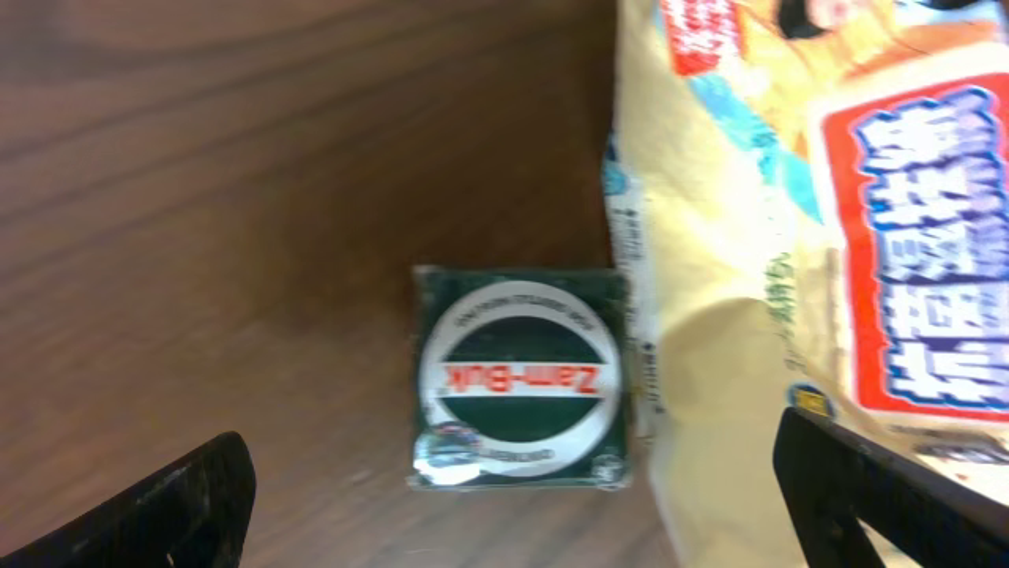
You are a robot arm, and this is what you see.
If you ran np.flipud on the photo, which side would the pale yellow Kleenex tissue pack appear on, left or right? right
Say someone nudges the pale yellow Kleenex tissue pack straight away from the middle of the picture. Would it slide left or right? right
